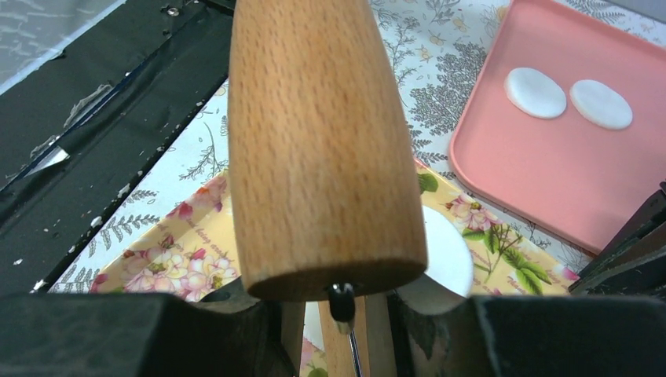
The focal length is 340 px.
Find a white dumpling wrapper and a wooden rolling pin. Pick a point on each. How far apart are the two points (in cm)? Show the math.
White dumpling wrapper: at (535, 93), depth ≈ 32.6 cm
Wooden rolling pin: at (329, 216), depth ≈ 6.2 cm
Gap across the image ≈ 21.8 cm
Depth gap = 32.6 - 6.2 = 26.4 cm
Total distance = sqrt(gap across the image^2 + depth gap^2) = sqrt(21.8^2 + 26.4^2) = 34.2 cm
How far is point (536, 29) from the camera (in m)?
0.380
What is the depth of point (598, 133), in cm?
31.9
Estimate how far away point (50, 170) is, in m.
0.223
